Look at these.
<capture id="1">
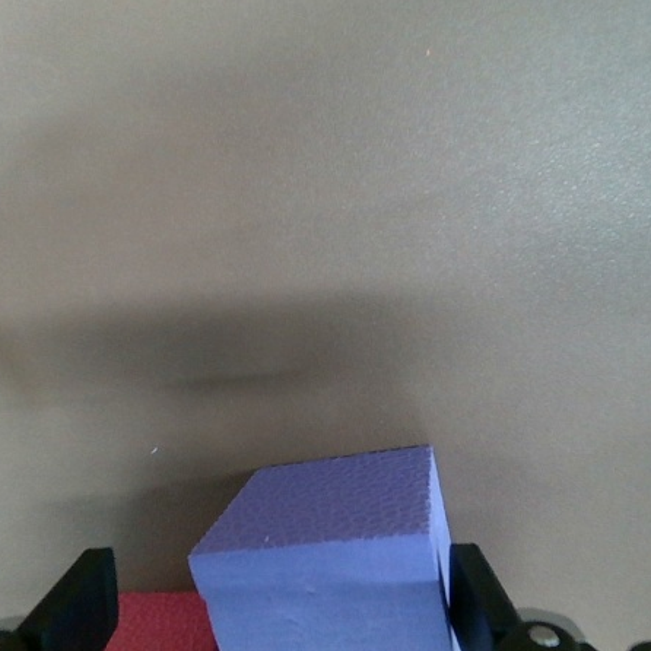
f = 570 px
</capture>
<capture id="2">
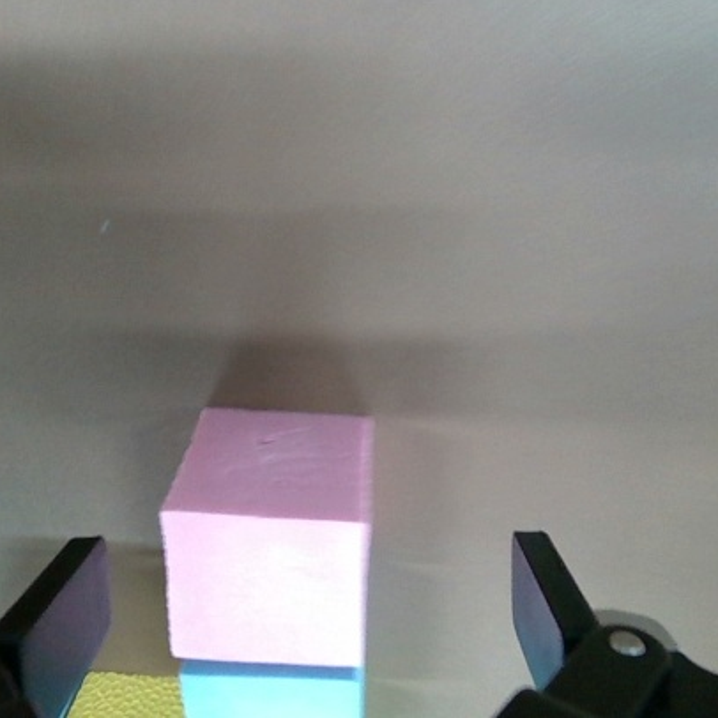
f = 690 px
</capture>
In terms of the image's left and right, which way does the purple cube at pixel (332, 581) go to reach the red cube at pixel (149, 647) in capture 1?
left

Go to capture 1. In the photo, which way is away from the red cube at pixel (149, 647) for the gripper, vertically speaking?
up

